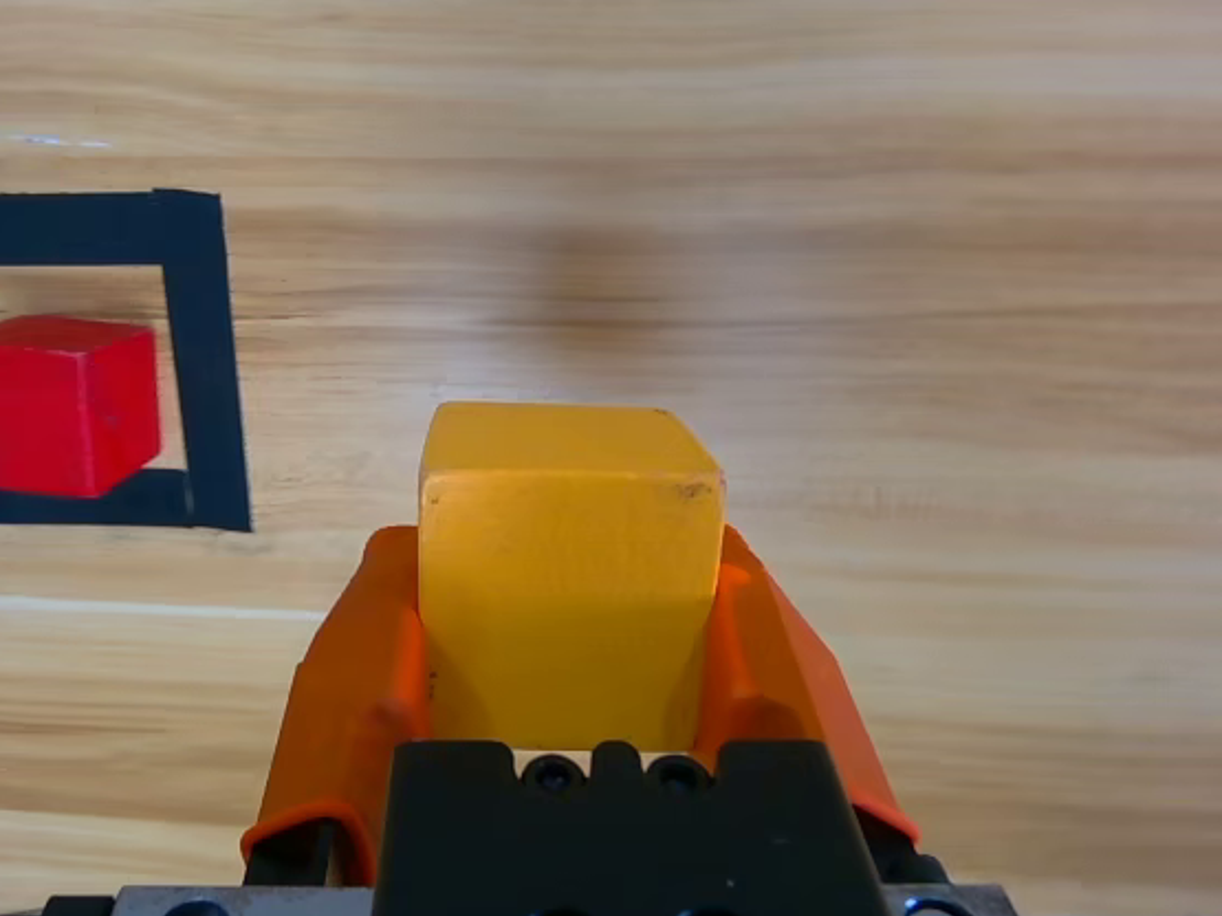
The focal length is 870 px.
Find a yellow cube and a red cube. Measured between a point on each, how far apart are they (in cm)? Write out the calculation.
Yellow cube: pixel (569, 518), depth: about 11.9 cm
Red cube: pixel (49, 410), depth: about 22.2 cm
Offset across the image: about 13.1 cm
Depth offset = 22.2 - 11.9 = 10.3 cm
Straight-line distance = sqrt(offset across the image^2 + depth offset^2) = sqrt(13.1^2 + 10.3^2) = 16.7 cm
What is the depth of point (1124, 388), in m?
0.237
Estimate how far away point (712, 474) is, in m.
0.119
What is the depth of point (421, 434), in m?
0.260
